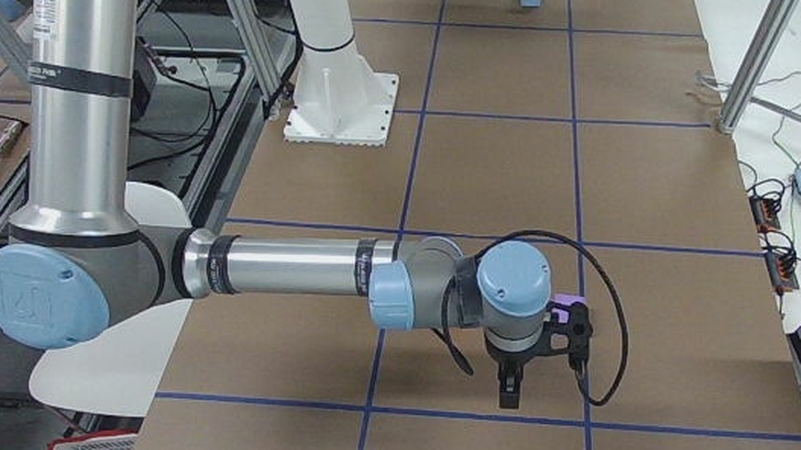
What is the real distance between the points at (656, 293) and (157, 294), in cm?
90.5
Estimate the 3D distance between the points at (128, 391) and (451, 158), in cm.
102.5
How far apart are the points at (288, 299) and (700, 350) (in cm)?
82.9
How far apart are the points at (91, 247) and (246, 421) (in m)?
0.532
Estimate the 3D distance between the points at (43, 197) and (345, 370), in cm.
60.0
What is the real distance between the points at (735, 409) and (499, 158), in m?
0.759
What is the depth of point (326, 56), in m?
1.279
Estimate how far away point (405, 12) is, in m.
1.745
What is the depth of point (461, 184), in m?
1.337
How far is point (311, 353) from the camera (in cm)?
108.3
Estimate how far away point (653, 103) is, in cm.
150.4
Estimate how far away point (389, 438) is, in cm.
99.1
